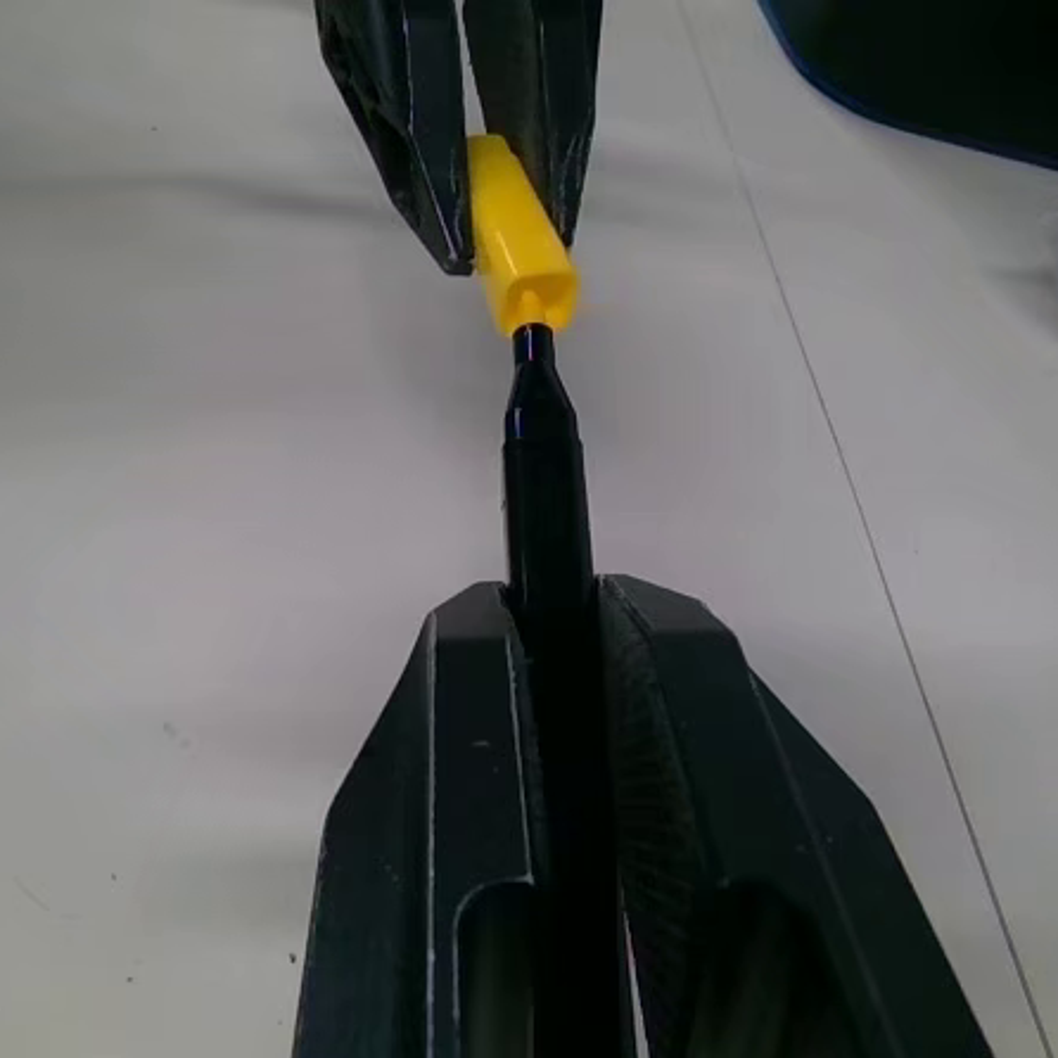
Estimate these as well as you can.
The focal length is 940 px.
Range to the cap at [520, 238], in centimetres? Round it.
approx. 12 centimetres
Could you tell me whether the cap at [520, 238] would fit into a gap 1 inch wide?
yes
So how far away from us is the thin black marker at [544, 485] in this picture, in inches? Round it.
approx. 4 inches
